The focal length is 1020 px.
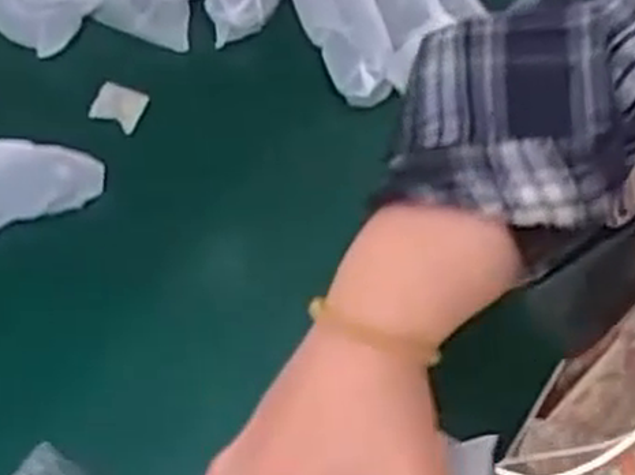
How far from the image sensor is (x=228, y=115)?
2.092ft

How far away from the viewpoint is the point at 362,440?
0.388 meters

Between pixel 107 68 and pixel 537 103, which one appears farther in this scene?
pixel 107 68

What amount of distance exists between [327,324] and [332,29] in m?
0.263

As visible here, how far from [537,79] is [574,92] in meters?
0.014

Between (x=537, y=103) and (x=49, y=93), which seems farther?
(x=49, y=93)

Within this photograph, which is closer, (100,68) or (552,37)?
(552,37)

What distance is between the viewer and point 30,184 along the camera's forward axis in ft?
1.844

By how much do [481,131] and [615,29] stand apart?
5.8 centimetres

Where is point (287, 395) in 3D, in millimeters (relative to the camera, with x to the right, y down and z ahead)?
(-12, 64, 411)

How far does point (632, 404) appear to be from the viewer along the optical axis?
42.4 cm

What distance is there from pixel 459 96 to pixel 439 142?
1.9 centimetres

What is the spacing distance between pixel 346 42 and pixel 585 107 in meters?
0.267

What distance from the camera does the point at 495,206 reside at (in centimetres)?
37.7

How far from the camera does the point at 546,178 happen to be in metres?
0.373

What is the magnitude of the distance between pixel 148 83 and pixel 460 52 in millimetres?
293

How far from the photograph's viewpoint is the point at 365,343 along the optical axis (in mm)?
390

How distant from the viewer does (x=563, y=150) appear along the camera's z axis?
37.2 cm

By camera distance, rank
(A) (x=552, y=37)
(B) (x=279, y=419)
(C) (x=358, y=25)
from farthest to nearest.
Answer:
(C) (x=358, y=25), (B) (x=279, y=419), (A) (x=552, y=37)

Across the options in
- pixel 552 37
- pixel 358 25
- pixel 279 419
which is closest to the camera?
pixel 552 37

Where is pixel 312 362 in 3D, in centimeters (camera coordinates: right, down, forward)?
(-0.2, 5.0, 40.8)

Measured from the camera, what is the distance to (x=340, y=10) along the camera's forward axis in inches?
23.97

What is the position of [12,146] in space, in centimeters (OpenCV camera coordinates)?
(-16.9, -5.1, 56.4)
